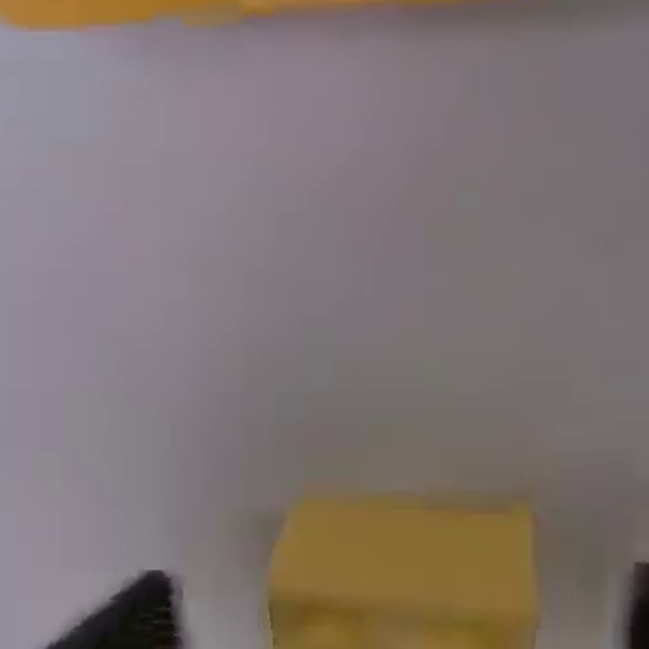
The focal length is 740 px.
**Question:** the depth at the yellow block near (399, 601)? [centimetres] Round it. Return JSON.
**Answer:** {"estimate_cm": 8}

**Question:** In the tool frame, what's the up-or-down component of the offset to the yellow block near (399, 601) from the tool axis? [centimetres] Round it. Return JSON. Count up as positive.
**Answer:** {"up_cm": 1}

